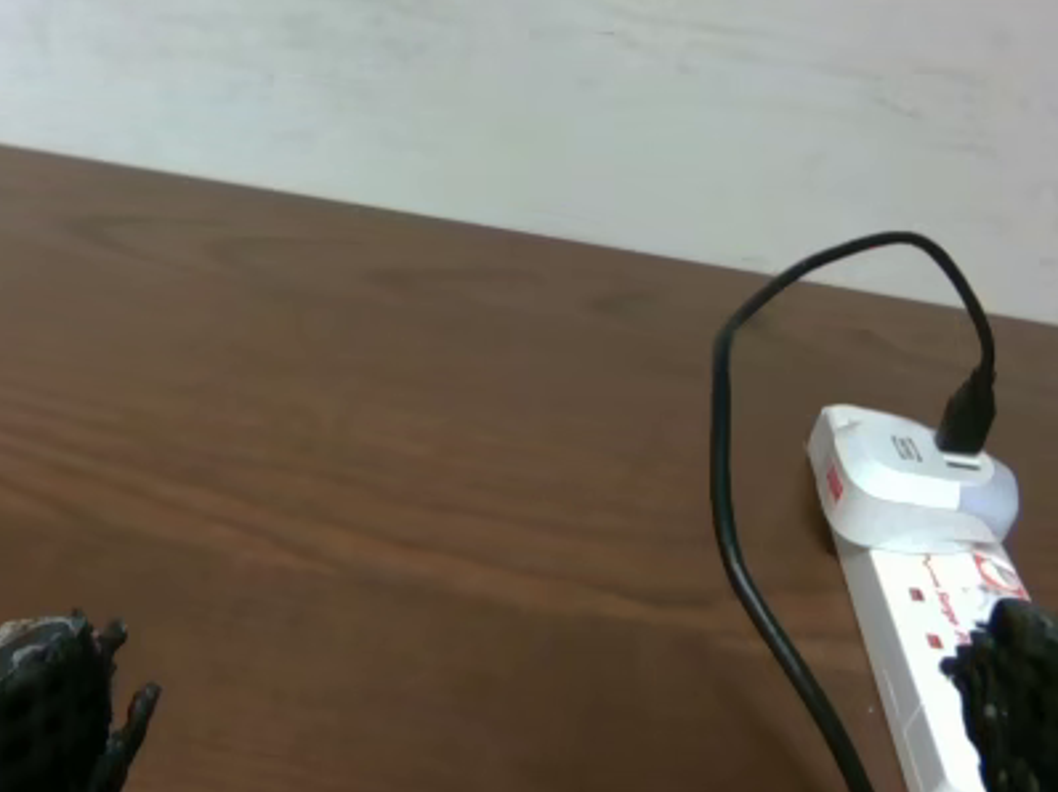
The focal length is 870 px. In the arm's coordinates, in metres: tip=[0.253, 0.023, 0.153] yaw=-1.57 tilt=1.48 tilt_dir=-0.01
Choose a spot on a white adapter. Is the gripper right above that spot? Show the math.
White adapter: at (921, 506)
Where the gripper would land: below the picture
Error right in the picture ≈ 0.163 m
Error up in the picture ≈ 0.195 m
Picture right, in the arm's axes = (cos(yaw), sin(yaw)) = (cos(-1.57), sin(-1.57)) = (0.001, -1.000)
Picture up, in the arm's axes = (-sin(yaw), cos(yaw)) = (1.000, 0.001)
Move = error right × picture right + error up × picture up = 0.163 × (0.001, -1.000) + 0.195 × (1.000, 0.001) = (0.195, -0.163) m
Goal = tip + move = (0.253, 0.023) + (0.195, -0.163) = (0.448, -0.140) m
Distance to move = √(0.195² + (-0.163)²) = 0.254 m
Lined up (within 0.02 m)? 0.254 ≥ 0.02, so no
